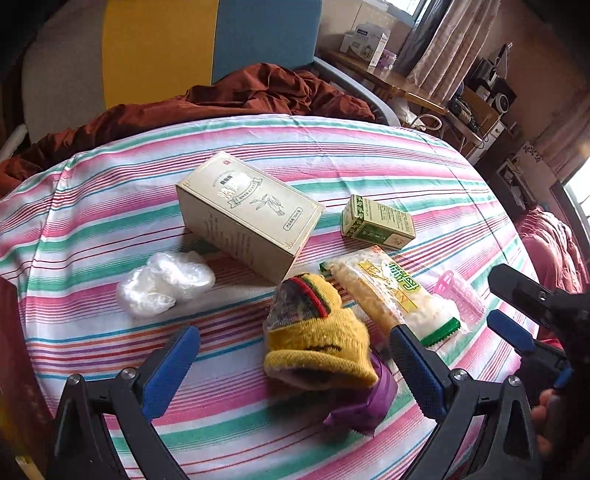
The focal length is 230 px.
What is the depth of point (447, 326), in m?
0.129
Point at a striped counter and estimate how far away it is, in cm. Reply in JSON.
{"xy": [110, 229], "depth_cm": 15.5}
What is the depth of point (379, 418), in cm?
11.0
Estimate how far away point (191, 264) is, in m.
0.136
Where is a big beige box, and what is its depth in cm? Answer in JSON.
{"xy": [250, 214], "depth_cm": 14.0}
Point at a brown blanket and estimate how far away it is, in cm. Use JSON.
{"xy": [221, 96], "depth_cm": 33.6}
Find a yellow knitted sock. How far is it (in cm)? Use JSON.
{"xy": [316, 339], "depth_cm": 11.5}
